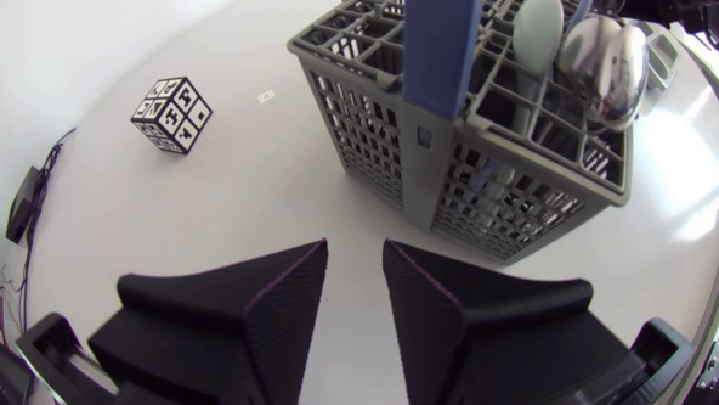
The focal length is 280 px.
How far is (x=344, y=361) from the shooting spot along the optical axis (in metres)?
0.16

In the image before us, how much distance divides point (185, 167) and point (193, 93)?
7.9 cm

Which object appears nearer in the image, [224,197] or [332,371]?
[332,371]

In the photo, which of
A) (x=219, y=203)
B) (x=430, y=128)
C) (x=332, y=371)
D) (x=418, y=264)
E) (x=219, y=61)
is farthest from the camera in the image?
(x=219, y=61)

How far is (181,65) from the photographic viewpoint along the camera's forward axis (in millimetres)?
347

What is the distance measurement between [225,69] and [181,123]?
0.12 meters

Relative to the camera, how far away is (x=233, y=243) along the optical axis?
0.20 meters

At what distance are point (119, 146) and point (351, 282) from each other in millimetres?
396

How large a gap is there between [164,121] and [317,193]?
172 millimetres

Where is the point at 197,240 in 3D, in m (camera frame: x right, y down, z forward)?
(-0.140, 0.036, 0.209)

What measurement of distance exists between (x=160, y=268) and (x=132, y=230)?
0.07 m

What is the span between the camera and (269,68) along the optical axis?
0.29 metres

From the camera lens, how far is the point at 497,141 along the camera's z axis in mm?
84

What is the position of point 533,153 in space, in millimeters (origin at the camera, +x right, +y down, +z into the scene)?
(60, -15, 81)

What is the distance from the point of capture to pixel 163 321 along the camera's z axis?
39 mm

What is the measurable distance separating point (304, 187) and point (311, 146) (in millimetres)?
39

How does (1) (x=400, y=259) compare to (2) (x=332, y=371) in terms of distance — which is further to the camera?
(2) (x=332, y=371)

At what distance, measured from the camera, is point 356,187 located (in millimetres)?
207

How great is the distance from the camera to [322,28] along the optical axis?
0.12 m

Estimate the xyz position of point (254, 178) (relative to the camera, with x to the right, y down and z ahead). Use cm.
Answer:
(-9.0, -2.0, 22.5)

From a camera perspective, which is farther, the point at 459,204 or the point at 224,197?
the point at 224,197

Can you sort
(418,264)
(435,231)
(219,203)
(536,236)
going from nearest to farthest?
(418,264)
(536,236)
(435,231)
(219,203)

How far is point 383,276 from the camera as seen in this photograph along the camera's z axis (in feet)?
0.58
